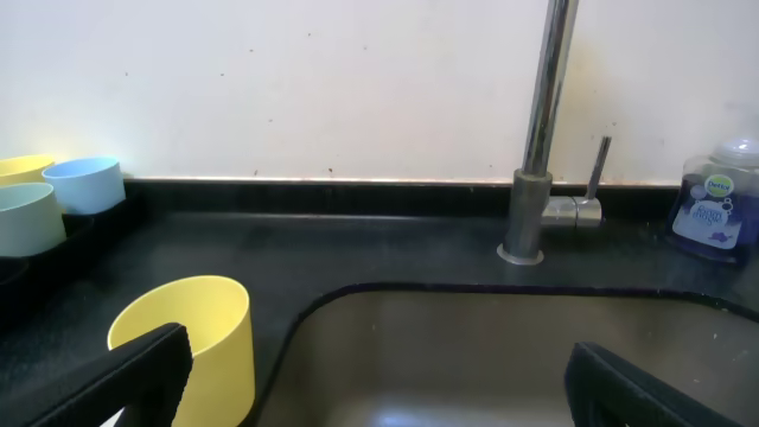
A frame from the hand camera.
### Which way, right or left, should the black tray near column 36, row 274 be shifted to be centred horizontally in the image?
Right

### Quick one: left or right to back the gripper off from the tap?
Left

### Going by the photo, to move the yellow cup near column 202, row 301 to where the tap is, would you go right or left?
Right

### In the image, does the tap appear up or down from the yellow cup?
Up

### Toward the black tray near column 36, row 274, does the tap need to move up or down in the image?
Down

